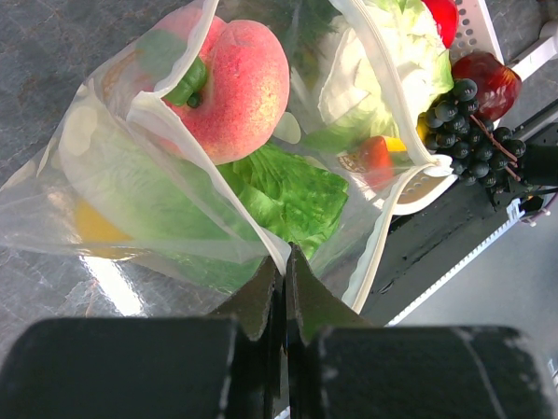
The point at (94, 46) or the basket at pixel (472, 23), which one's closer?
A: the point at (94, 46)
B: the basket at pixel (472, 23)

A

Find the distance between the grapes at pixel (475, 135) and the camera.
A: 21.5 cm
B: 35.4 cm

B

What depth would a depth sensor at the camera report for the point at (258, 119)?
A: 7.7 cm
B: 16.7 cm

B

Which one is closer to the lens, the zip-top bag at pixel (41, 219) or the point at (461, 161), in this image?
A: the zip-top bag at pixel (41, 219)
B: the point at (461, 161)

A

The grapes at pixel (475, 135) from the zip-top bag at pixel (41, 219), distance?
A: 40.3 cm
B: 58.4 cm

A

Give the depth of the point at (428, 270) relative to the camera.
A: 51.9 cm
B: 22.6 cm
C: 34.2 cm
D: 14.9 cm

A

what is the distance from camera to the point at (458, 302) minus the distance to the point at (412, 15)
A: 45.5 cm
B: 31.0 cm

B

